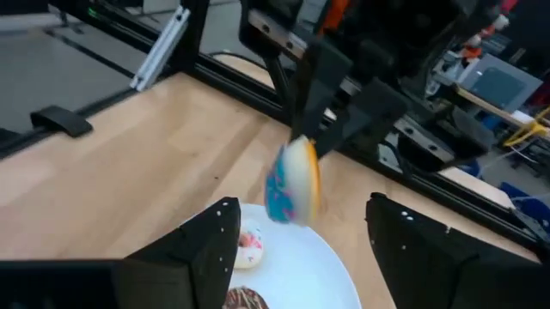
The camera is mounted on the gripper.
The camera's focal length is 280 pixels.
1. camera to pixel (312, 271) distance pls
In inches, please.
Seen from the camera, pixel (312, 271) lies at a depth of 11.4 inches.
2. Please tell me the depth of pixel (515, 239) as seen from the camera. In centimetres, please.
In camera coordinates, pixel (515, 239) has a depth of 48.6 centimetres.
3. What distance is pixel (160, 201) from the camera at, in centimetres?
The z-distance from the camera to pixel (160, 201) is 29.1 centimetres.
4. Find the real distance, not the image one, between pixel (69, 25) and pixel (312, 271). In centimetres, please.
The distance from pixel (69, 25) to pixel (312, 271) is 265.3 centimetres.
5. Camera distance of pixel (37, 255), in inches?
The distance from the camera to pixel (37, 255) is 8.5 inches.
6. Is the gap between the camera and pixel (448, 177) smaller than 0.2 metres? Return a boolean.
false
